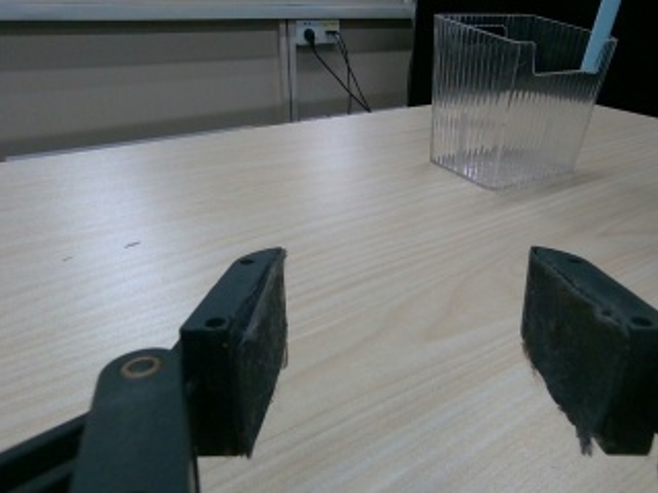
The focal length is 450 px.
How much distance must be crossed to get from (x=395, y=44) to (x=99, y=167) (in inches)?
63.72

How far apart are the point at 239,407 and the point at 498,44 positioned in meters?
0.290

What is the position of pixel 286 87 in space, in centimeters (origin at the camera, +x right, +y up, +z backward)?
(-14.9, 58.1, -164.8)

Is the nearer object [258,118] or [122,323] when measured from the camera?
[122,323]

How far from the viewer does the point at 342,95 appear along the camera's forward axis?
68.95 inches

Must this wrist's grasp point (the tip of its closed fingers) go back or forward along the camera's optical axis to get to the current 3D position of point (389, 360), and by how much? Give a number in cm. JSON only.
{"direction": "forward", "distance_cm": 6.9}

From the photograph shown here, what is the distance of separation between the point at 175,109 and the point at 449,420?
61.25 inches

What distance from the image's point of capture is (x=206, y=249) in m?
0.261

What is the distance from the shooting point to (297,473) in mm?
140

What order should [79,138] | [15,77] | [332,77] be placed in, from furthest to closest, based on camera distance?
1. [332,77]
2. [79,138]
3. [15,77]

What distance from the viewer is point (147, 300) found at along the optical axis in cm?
22.0

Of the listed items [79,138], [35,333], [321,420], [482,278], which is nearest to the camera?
[321,420]

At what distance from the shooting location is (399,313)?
0.680ft

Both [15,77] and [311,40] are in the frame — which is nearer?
[15,77]

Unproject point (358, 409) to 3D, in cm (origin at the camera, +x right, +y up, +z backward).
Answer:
(1.1, -5.9, -16.1)

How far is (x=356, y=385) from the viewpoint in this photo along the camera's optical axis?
17.1 cm

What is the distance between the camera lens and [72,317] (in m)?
0.210

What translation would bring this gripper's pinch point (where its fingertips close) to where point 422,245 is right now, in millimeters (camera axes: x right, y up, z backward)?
(36, 8, -149)

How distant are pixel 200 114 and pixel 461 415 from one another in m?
1.572

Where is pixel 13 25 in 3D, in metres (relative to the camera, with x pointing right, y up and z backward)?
(-0.819, 0.578, -1.242)

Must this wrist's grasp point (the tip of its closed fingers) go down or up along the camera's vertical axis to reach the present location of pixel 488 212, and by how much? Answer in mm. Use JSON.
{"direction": "up", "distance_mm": 31}

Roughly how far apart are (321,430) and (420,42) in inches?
59.08

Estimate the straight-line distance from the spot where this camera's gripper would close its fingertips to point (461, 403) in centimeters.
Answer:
7.6

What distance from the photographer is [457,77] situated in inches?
12.79

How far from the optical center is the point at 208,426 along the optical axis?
0.242 feet

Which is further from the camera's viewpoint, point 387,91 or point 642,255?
point 387,91

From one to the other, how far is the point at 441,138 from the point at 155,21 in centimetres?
131.6
